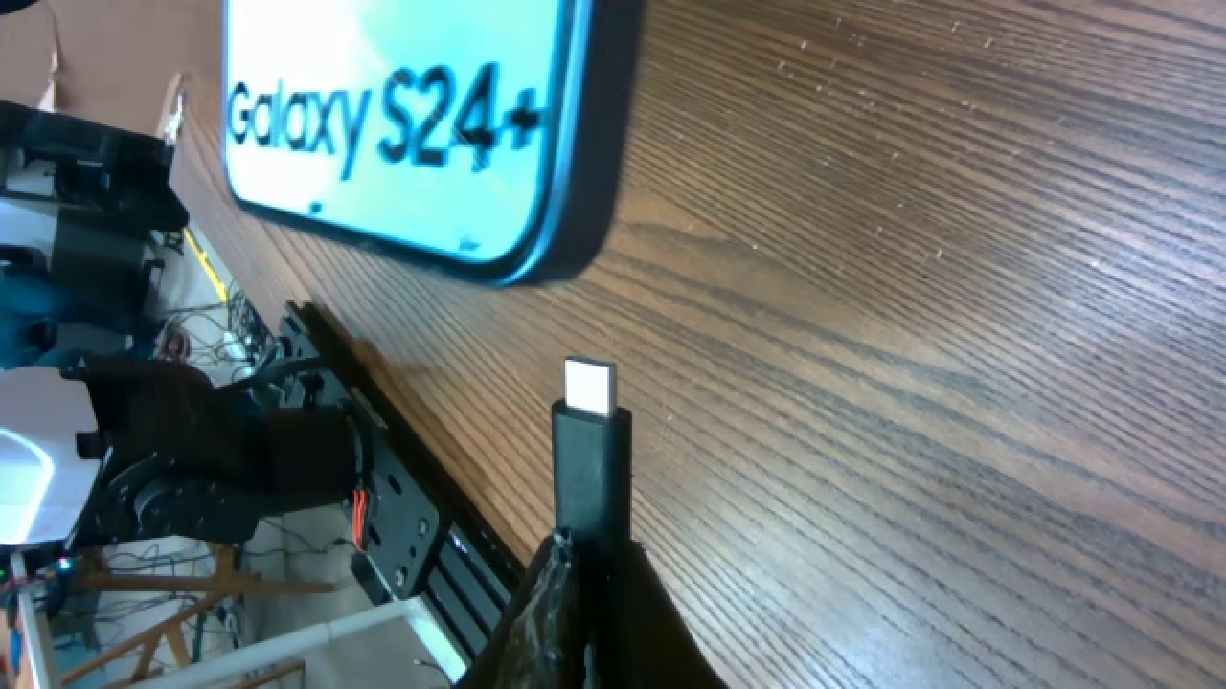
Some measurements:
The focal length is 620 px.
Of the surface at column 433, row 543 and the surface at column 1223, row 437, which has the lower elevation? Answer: The surface at column 1223, row 437
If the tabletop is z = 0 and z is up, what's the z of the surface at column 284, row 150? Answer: Around 201 mm
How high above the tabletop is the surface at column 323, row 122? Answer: Around 201 mm
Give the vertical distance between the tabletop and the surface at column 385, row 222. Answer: Around 201 mm
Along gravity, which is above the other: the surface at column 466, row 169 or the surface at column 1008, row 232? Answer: The surface at column 466, row 169
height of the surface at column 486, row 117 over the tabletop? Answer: Around 202 mm
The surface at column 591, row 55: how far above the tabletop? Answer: Around 200 mm
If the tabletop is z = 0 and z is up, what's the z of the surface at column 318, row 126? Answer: Around 201 mm
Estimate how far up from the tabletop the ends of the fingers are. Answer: Around 161 mm
